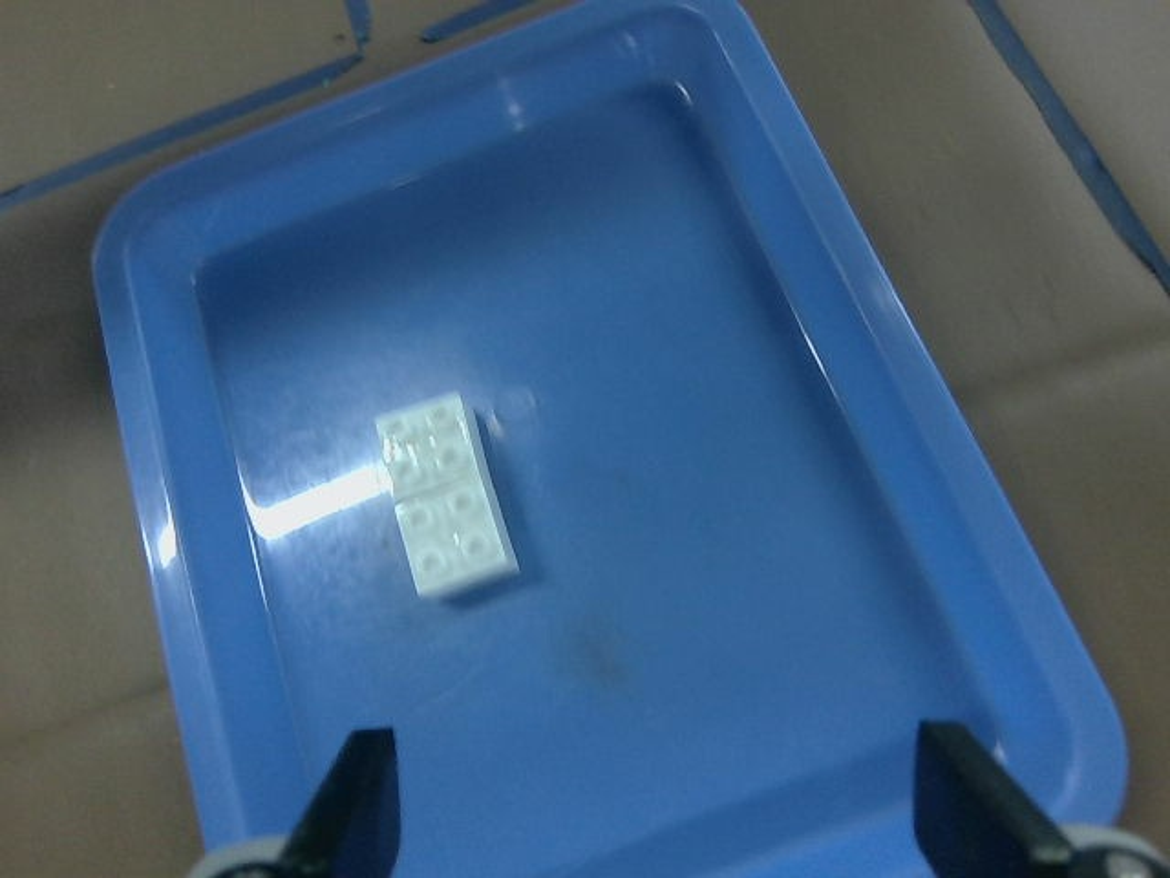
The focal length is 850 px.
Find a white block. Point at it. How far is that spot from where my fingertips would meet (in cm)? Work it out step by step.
Where the fingertips would meet: at (651, 745), depth ~ 16.0 cm
White block: at (448, 516), depth ~ 28.8 cm
Forward = object depth - fingertip depth = 28.8 - 16.0 = 12.8 cm
Right of the fingertips ~ -5.9 cm
Down from the fingertips ~ -3.1 cm
Total distance = sqrt(forward**2 + right**2 + down**2) = sqrt(12.8**2 + (-5.9)**2 + (-3.1)**2) = 14.4 cm
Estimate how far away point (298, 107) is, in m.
0.375
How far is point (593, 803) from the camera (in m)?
0.274
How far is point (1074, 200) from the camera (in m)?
0.311
